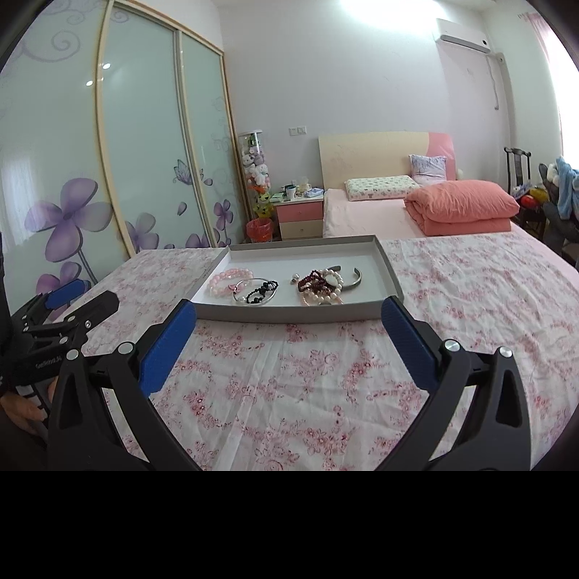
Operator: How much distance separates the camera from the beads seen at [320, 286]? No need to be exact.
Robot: Roughly 34 cm.
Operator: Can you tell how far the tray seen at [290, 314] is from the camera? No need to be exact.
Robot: Roughly 28 cm.
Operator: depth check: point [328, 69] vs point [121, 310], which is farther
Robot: Point [328, 69].
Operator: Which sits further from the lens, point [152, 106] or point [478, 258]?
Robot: Point [152, 106].
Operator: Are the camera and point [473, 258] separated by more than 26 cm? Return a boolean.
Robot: True
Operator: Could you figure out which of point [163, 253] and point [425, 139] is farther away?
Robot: Point [425, 139].
